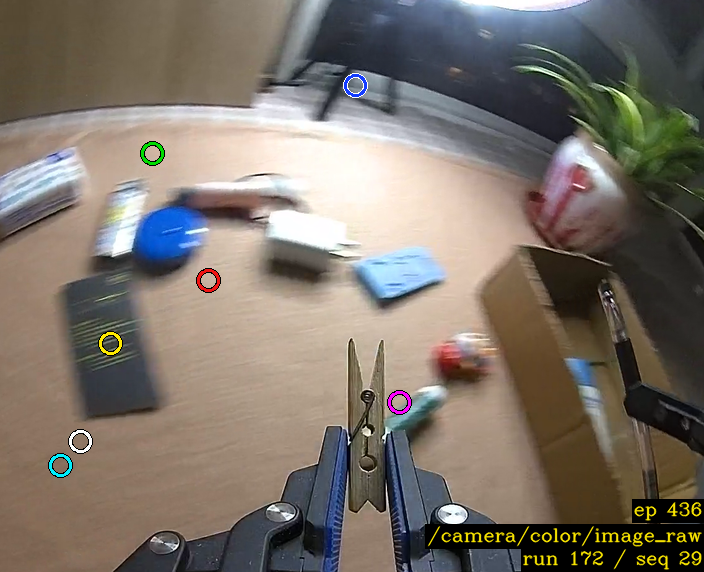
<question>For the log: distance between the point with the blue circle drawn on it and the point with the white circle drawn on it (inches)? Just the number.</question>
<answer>22.8</answer>
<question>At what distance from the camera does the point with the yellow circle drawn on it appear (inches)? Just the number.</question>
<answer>7.6</answer>
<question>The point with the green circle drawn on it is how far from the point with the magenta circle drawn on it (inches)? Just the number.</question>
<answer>11.8</answer>
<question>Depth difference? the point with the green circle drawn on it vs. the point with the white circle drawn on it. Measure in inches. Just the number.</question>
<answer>5.9</answer>
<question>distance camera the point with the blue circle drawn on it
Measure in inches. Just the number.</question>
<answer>21.6</answer>
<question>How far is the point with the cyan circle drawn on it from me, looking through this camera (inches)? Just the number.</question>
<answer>5.5</answer>
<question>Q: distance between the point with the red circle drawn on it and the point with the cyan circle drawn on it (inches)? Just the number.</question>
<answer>6.0</answer>
